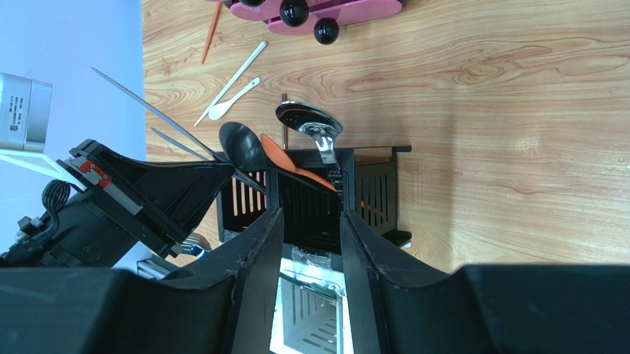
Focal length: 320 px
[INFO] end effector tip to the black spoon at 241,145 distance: 16.2 cm.
